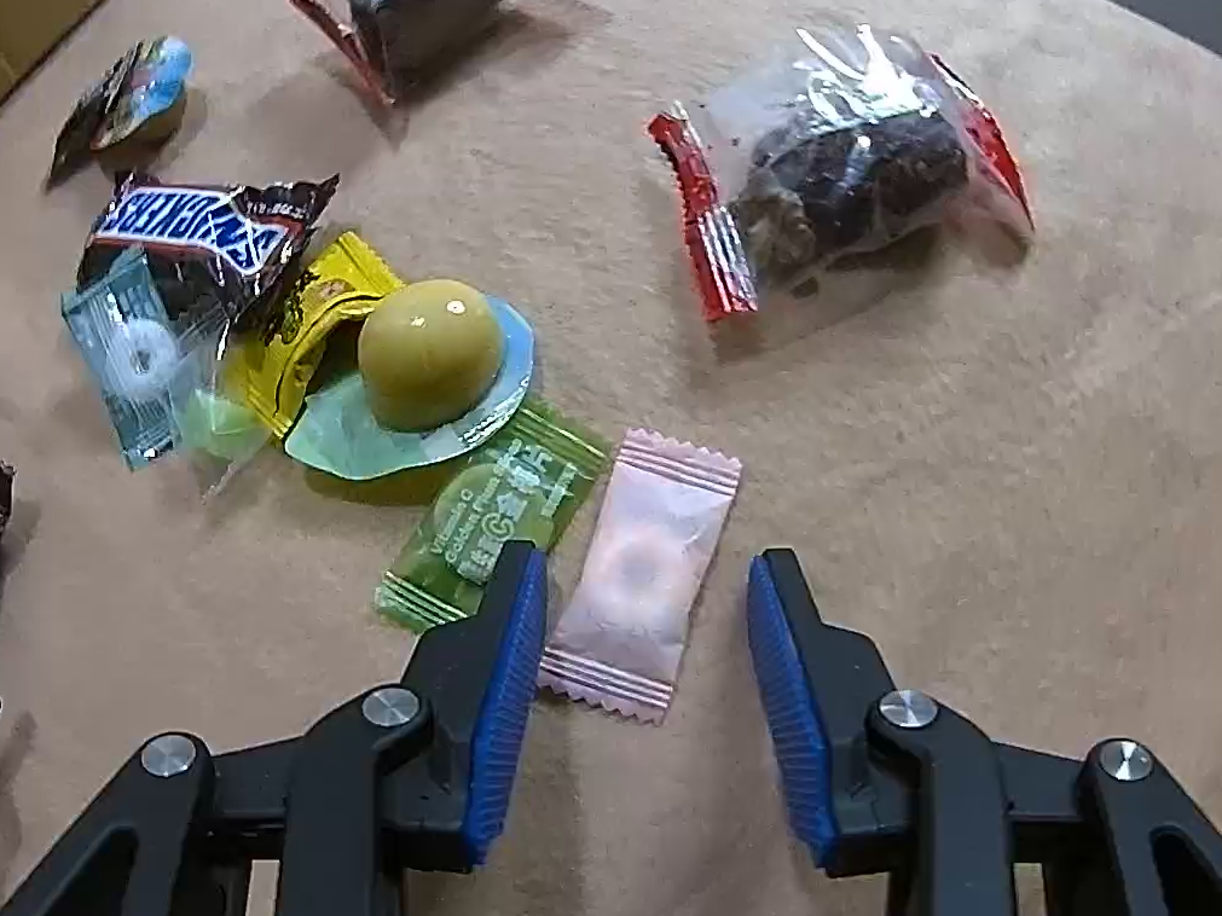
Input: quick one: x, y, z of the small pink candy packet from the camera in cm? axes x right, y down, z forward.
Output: (-0.4, 4.6, 12.1)
